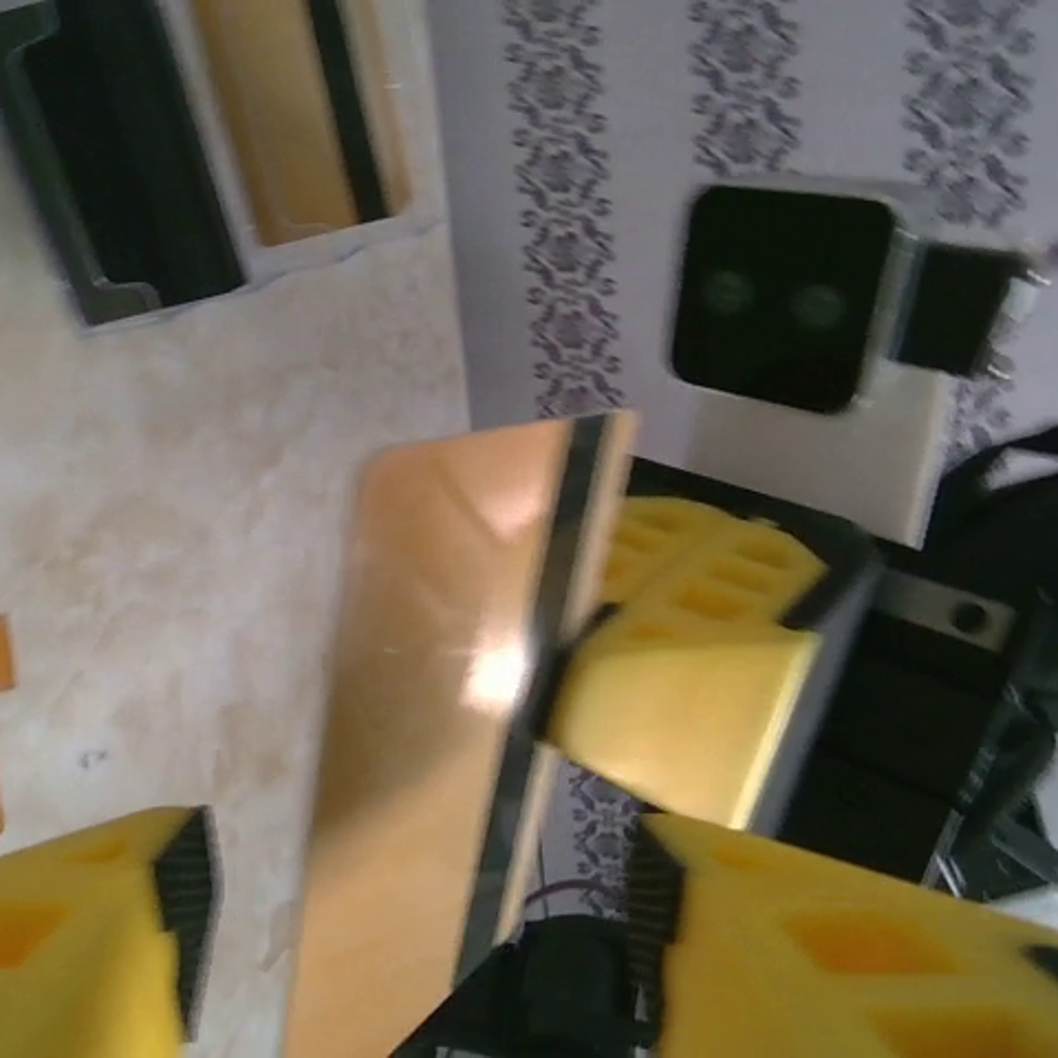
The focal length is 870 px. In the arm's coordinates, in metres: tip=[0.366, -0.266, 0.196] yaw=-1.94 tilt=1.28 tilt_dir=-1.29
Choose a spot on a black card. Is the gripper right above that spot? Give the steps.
Black card: at (131, 155)
Going straight down, the gripper lands at: (345, 846)
Error right in the image: about 0.102 m, ignoring height (the point only appears left of the landing spot because of the viewpoint)
Error up in the image: about 0.175 m
Image right, in the arm's axes = (cos(yaw), sin(yaw)) = (cos(-1.94), sin(-1.94)) = (-0.361, -0.933)
Image up, in the arm's axes = (-sin(yaw), cos(yaw)) = (0.933, -0.361)
Move = error right * image right + error up * image up = 0.102 * (-0.361, -0.933) + 0.175 * (0.933, -0.361) = (0.126, -0.158) m
Target = tip + move = (0.366, -0.266) + (0.126, -0.158) = (0.492, -0.424) m
Distance to move = sqrt(0.126^2 + (-0.158)^2) = 0.202 m
Lined up (within 0.02 m)? 0.202 >= 0.02, so no
